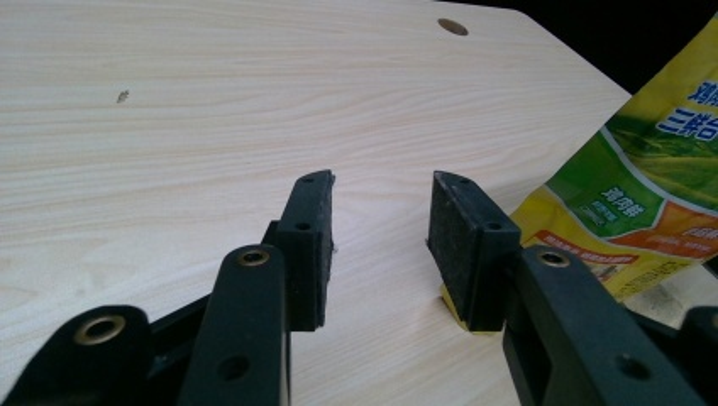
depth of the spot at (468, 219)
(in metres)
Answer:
Its depth is about 0.085 metres.
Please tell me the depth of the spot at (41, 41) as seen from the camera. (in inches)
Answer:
It's 10.9 inches away.
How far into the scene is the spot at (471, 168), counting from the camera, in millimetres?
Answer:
Looks like 334 millimetres.
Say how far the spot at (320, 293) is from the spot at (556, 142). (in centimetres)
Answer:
Around 41.0 centimetres.
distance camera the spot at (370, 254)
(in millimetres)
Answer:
The spot at (370, 254) sits about 241 millimetres away.
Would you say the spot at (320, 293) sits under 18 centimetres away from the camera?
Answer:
yes
